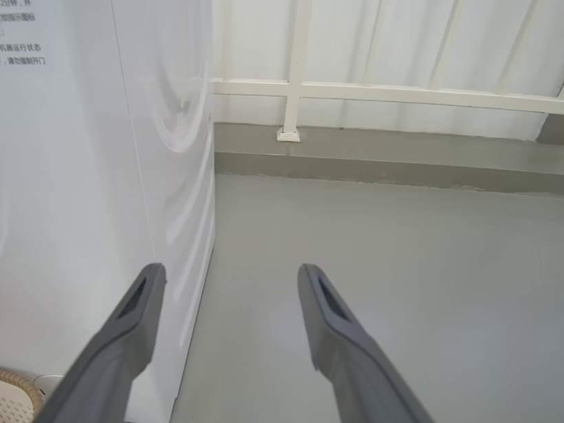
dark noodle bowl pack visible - No.
